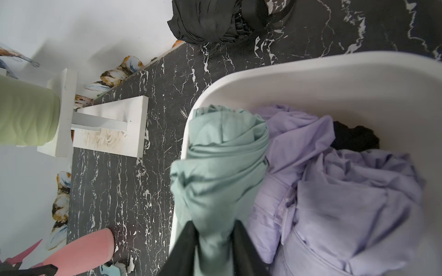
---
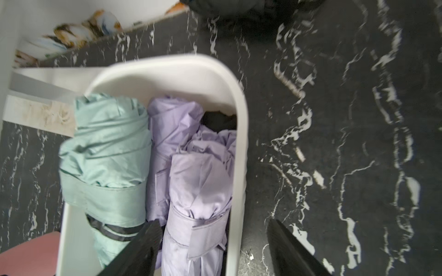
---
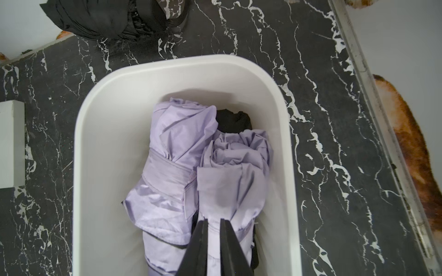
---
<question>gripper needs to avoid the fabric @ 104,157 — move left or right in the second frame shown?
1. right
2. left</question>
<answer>1</answer>
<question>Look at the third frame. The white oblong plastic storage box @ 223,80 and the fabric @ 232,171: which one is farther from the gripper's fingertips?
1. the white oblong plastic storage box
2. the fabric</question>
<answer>1</answer>
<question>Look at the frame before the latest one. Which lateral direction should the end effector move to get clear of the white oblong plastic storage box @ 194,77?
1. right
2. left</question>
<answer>1</answer>
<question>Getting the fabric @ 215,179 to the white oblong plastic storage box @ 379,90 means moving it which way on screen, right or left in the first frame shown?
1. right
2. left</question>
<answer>1</answer>
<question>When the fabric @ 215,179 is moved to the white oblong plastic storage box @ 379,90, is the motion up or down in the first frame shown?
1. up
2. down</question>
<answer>1</answer>
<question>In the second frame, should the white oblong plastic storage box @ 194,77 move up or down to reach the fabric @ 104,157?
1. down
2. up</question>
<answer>1</answer>
